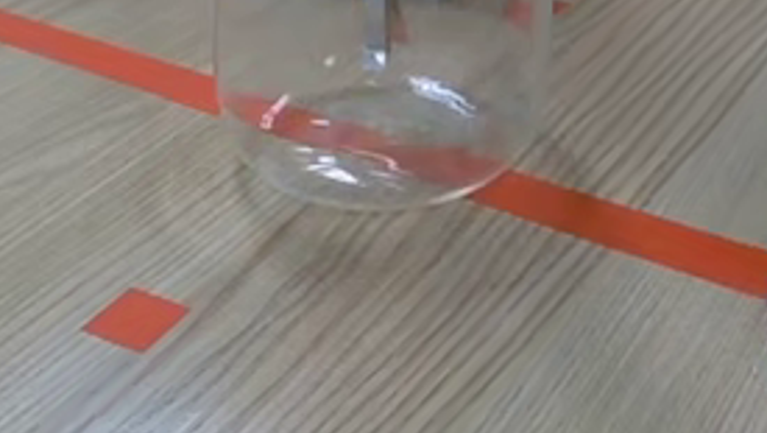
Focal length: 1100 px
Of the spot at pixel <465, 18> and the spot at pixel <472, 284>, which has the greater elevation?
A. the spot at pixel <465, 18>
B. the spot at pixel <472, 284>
A
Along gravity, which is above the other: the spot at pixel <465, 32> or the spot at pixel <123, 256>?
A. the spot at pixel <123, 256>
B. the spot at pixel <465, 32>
B
